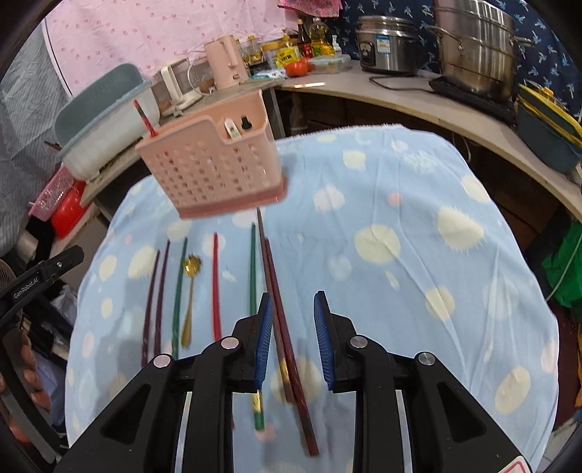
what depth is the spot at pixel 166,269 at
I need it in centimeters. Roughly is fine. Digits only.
28

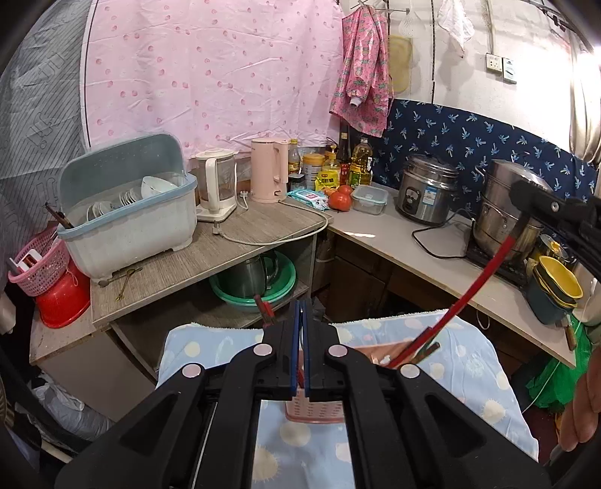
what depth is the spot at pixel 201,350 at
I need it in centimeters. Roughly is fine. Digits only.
39

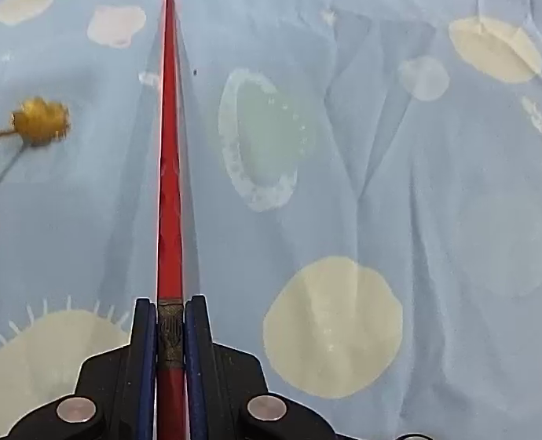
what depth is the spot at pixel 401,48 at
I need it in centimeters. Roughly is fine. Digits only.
22

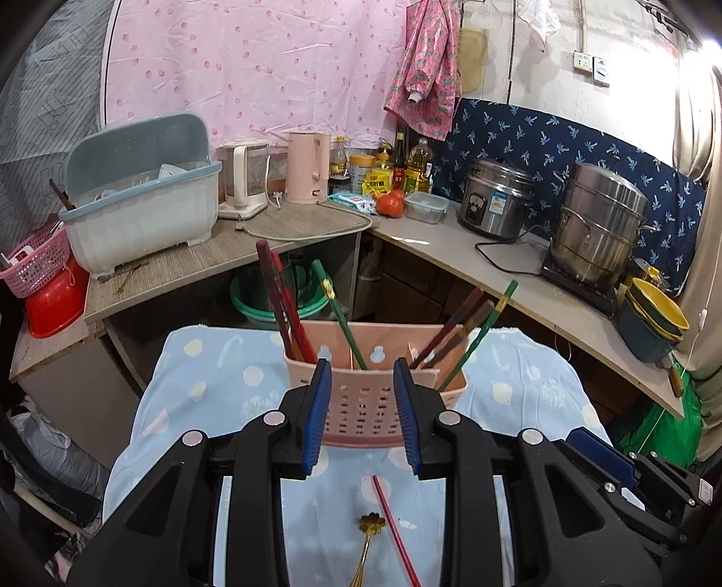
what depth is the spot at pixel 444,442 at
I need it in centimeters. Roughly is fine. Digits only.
7

